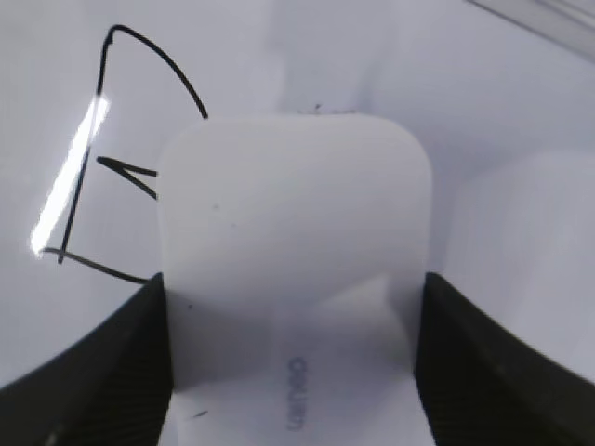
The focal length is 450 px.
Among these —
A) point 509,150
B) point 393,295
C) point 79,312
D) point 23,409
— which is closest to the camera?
point 23,409

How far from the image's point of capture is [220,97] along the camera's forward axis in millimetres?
180

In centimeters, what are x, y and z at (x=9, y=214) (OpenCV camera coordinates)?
(-12.4, 0.3, 19.6)

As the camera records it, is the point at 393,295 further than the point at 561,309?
No

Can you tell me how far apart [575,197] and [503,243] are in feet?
0.10

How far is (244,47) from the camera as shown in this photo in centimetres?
17.7

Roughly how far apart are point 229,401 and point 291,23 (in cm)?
13.3

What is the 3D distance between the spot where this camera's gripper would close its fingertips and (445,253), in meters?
0.08

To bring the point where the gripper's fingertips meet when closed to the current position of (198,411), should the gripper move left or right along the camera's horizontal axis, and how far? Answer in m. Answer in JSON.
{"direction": "left", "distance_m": 0.023}

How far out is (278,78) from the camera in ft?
0.58

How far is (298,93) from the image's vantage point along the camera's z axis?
17.7cm

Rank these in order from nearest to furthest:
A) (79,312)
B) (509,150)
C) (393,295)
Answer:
(393,295) → (509,150) → (79,312)

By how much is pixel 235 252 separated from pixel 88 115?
0.394 feet

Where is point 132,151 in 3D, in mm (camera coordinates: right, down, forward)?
(-68, -22, 185)

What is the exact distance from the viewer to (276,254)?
0.338ft

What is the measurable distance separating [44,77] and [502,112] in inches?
7.10

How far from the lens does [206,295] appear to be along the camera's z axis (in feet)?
0.34

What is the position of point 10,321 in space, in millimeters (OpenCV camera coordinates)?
(-128, 51, 203)

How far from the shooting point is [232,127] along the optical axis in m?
0.10

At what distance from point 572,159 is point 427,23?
0.237 ft

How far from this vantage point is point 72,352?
8.0 centimetres

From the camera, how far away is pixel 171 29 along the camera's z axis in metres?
0.18

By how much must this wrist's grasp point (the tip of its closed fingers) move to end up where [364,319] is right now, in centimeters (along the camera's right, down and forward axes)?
(1.7, 0.1, -1.3)

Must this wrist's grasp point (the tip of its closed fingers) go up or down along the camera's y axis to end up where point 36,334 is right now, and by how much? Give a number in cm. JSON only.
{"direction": "down", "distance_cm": 3.1}

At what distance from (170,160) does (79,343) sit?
0.130ft

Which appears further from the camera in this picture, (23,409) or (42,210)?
(42,210)
